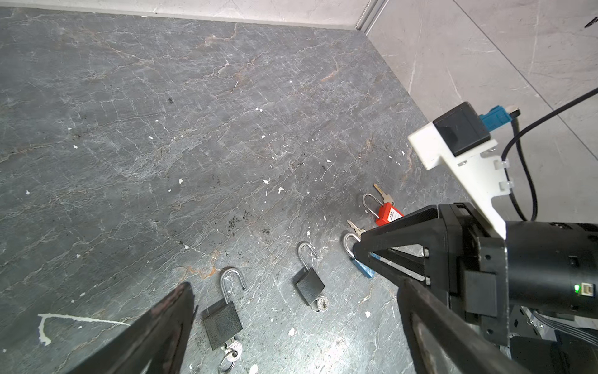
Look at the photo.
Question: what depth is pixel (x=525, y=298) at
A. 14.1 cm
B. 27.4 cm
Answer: A

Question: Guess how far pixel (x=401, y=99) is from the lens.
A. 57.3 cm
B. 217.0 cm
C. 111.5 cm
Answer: A

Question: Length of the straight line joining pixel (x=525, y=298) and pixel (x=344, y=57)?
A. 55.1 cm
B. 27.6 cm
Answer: A

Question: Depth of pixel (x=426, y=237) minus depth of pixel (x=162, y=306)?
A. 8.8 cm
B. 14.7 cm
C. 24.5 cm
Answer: A

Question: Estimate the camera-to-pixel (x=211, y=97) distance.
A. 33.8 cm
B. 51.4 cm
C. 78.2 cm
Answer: A

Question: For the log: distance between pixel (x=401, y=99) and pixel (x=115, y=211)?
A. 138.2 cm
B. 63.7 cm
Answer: B

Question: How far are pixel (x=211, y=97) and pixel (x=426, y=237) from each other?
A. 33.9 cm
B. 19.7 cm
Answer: A

